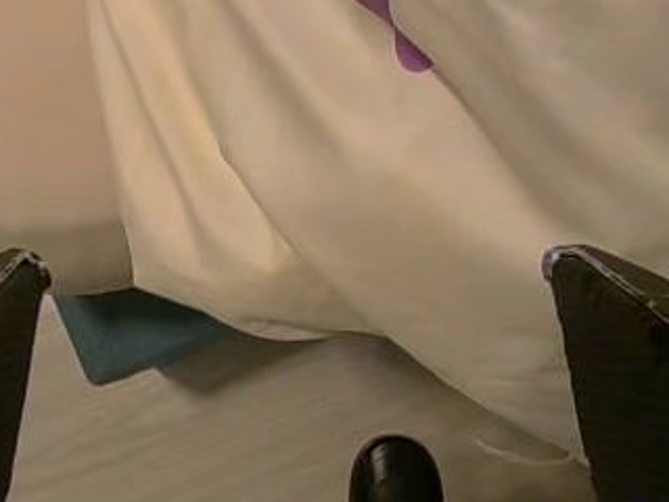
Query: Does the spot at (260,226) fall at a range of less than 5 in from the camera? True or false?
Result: False.
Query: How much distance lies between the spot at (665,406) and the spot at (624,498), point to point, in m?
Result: It's about 0.014 m.
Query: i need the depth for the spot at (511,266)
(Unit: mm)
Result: The spot at (511,266) sits about 193 mm away.
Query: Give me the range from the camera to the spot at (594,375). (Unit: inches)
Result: 4.1 in from the camera.
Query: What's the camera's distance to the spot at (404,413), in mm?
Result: Somewhere near 716 mm.
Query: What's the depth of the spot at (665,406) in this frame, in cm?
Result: 8.8 cm or so.
